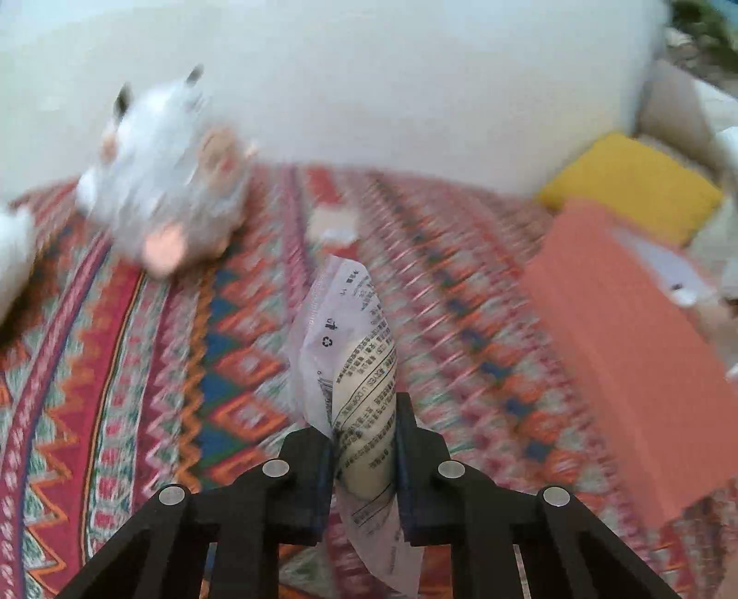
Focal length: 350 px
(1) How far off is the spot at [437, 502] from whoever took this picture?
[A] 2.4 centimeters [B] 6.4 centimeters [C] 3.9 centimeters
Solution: [B]
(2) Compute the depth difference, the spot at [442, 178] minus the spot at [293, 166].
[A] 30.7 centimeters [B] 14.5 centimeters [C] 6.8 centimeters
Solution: [B]
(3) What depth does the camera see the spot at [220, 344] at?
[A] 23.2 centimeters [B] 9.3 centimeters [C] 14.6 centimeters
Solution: [A]
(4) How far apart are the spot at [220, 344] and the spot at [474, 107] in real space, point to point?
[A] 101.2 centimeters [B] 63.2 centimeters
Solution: [B]
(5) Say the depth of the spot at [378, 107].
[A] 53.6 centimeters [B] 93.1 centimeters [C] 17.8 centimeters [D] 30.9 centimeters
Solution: [A]
